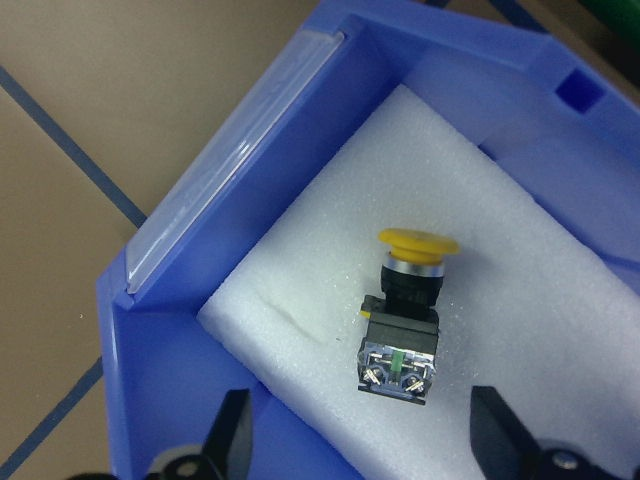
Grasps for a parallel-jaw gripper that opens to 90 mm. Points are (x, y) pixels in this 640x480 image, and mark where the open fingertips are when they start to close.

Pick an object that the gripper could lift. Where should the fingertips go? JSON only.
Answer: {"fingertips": [[344, 298], [460, 320]]}

